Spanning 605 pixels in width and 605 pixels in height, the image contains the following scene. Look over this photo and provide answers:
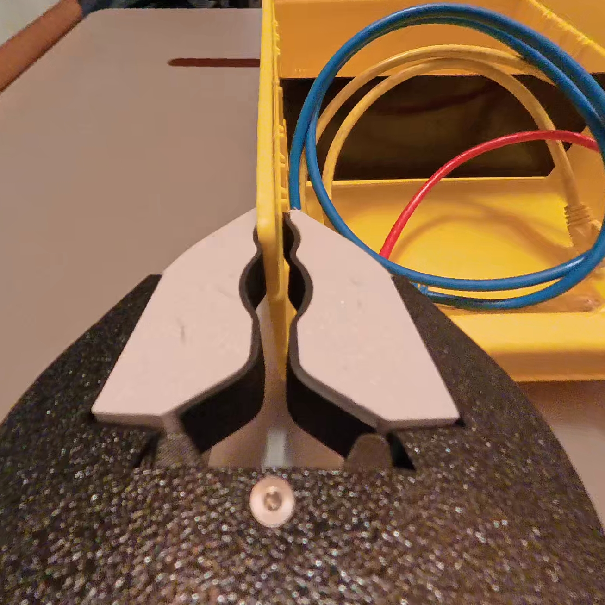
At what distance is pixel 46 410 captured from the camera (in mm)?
64

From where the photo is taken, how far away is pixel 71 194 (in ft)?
0.82

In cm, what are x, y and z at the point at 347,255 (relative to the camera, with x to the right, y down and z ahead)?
(1.2, -1.4, 10.2)

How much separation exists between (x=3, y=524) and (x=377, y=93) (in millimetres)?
209

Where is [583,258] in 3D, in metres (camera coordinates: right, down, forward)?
(0.118, -0.021, 0.167)

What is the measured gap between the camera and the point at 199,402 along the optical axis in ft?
0.22

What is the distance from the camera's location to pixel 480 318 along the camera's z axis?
145mm

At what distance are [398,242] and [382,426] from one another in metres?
0.17

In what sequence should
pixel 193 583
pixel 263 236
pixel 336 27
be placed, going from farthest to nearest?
pixel 336 27 → pixel 263 236 → pixel 193 583

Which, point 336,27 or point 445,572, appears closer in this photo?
point 445,572

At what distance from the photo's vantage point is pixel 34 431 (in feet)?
0.20

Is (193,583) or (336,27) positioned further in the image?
(336,27)

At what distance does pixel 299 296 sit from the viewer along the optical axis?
0.329 feet

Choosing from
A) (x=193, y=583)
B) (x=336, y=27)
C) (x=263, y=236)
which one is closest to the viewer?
(x=193, y=583)

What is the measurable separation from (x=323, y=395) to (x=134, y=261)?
19.0 centimetres

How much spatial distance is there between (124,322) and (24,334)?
159 mm

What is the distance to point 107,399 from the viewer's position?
67 millimetres

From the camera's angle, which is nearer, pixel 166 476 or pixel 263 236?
pixel 166 476

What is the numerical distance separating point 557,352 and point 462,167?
0.497ft

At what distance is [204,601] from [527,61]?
0.774 feet

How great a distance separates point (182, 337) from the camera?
7.8 centimetres

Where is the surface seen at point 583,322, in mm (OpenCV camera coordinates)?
(100, 5, 144)

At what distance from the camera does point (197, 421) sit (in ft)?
0.22
